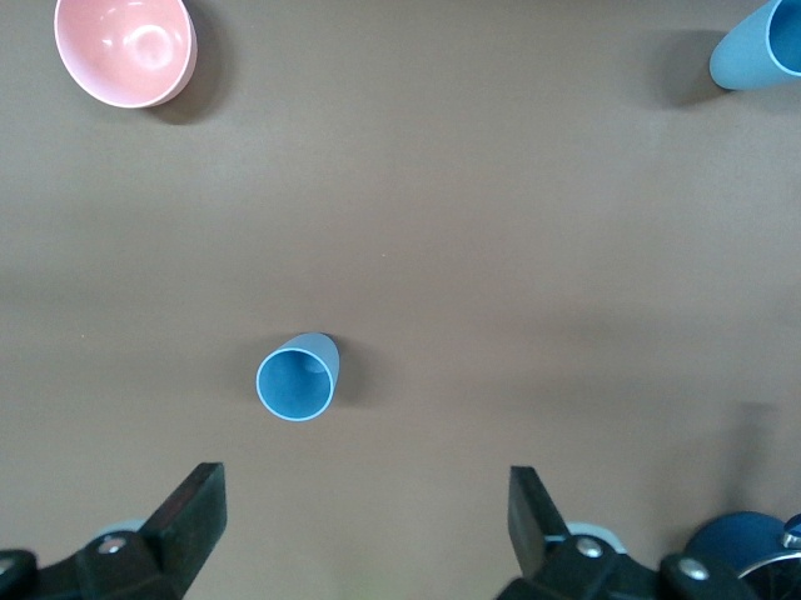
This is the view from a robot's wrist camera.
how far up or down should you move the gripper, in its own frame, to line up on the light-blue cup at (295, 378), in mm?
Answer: Move the gripper 74 mm down.
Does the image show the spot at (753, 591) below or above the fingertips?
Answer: In the image, the spot at (753, 591) is below the fingertips.
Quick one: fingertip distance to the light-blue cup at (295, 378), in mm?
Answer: Close to 414 mm.
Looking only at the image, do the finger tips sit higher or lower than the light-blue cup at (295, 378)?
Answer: In the image, the finger tips appear lower than the light-blue cup at (295, 378).
